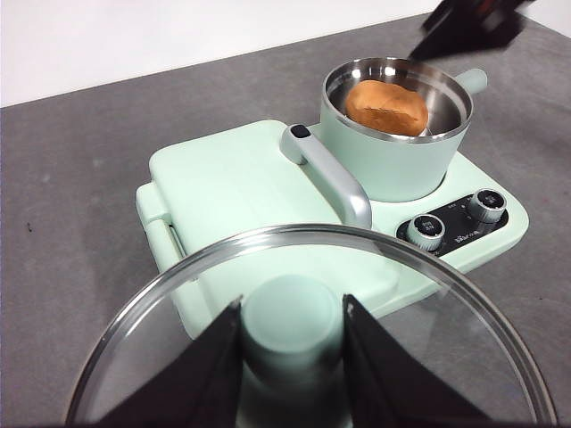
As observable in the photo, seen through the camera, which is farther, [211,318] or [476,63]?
[476,63]

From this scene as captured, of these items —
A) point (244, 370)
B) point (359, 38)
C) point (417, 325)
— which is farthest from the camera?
point (359, 38)

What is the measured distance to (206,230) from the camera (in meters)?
0.365

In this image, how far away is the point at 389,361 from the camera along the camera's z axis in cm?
8.3

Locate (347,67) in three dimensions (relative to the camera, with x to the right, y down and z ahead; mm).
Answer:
(63, -167, 461)

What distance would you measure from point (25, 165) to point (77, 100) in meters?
0.157

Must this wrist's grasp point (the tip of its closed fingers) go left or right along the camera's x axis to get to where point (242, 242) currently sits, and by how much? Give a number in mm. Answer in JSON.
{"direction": "left", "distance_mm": 24}

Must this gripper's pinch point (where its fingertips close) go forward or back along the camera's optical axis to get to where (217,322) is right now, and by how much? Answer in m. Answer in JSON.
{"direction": "back", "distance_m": 0.020}

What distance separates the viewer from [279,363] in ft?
0.335

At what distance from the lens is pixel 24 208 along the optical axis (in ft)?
1.607

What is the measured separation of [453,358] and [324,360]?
3.33 inches

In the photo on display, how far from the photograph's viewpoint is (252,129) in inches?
18.46

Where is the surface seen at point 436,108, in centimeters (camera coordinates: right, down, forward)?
(16.7, -12.3, 47.0)

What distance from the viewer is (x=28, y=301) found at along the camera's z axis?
1.334 ft

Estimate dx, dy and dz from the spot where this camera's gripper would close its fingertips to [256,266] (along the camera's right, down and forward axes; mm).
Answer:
(-18, -5, 68)

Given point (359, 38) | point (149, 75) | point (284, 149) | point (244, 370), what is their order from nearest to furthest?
point (244, 370), point (284, 149), point (149, 75), point (359, 38)

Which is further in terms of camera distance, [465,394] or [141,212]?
[141,212]

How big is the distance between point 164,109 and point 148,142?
0.275 feet

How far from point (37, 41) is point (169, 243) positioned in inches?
17.18

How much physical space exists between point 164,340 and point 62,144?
50.8cm

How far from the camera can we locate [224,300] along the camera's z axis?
18.5cm

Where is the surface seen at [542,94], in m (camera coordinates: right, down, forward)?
(0.433, -0.207, 0.704)

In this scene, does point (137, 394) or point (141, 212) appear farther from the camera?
point (141, 212)

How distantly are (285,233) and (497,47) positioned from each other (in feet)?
0.933

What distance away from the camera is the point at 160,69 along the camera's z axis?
0.712m

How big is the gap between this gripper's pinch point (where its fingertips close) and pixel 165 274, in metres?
0.078

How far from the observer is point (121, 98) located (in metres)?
0.654
